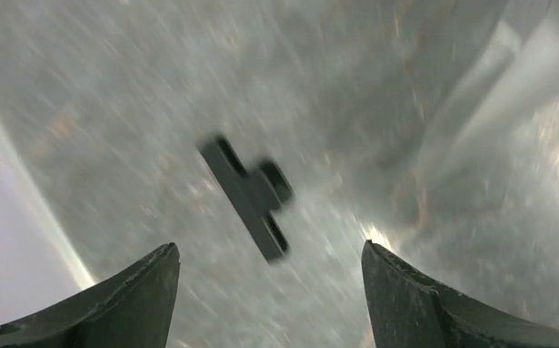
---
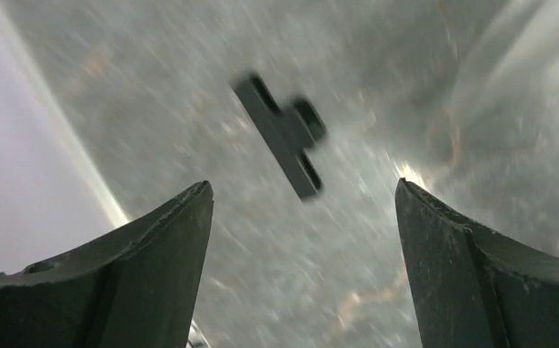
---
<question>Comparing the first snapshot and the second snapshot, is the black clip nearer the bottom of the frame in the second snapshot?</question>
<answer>no</answer>
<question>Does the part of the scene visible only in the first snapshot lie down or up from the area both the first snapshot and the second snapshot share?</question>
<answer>up</answer>
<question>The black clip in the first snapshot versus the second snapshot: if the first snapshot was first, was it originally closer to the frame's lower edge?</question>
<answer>yes</answer>
